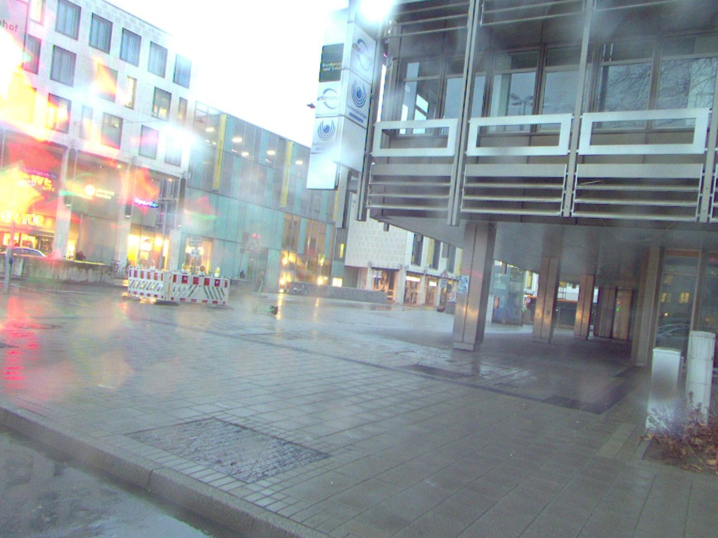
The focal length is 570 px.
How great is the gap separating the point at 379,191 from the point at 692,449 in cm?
1070

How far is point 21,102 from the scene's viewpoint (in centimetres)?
1101

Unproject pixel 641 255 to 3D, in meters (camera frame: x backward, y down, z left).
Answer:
(-16.46, -0.39, -8.40)

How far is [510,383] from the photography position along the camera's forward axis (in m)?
9.63

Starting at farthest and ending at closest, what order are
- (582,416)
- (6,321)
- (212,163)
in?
(212,163)
(6,321)
(582,416)

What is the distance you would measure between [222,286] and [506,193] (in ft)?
37.5

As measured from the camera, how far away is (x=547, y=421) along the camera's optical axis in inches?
274

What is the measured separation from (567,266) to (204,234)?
1434 centimetres

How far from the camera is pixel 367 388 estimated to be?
7771mm

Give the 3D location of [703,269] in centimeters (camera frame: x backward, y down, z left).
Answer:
(-1357, 1, -851)

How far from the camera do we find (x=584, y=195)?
12.4 metres

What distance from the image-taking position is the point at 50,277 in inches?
988

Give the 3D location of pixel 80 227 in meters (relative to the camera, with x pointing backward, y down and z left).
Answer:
(-51.24, -3.33, 23.81)

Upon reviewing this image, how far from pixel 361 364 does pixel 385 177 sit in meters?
6.38

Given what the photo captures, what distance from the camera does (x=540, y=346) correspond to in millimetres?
18416

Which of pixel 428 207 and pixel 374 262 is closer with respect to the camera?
pixel 428 207

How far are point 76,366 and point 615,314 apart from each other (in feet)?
104

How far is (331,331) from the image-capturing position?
1545cm

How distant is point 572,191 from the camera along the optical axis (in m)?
11.5

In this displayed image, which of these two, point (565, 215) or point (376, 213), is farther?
point (376, 213)

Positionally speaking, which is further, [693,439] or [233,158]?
[233,158]

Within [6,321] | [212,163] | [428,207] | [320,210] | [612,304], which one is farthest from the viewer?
[320,210]

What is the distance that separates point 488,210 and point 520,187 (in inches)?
32.3
